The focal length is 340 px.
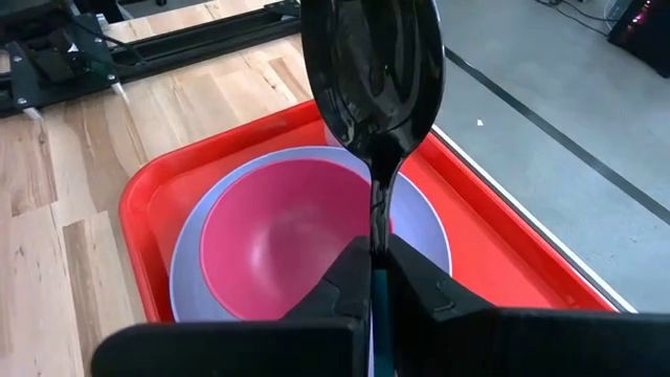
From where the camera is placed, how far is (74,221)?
36.3cm

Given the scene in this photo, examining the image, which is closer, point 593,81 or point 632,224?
point 632,224

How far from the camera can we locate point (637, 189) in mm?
1499

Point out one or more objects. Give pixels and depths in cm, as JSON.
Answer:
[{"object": "black spoon", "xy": [374, 78], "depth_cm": 9.8}]

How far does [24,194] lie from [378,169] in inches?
18.31

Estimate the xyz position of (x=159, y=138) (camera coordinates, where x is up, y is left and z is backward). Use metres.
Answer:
(0.065, 0.235, -0.438)

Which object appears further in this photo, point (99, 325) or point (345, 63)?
point (99, 325)

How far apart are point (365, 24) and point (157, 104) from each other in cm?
47.1

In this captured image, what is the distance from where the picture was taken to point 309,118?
457mm

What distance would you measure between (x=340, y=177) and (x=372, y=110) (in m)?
0.201

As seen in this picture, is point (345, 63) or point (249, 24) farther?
point (249, 24)

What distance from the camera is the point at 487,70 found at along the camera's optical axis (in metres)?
2.036

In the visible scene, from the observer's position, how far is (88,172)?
0.402m

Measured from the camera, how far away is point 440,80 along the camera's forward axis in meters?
0.087

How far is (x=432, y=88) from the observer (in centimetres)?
8.9

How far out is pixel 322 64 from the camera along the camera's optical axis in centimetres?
10.7

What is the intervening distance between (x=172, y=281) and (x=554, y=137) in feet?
6.204

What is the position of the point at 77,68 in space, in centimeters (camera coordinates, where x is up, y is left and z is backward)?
(16.6, 36.2, -46.2)
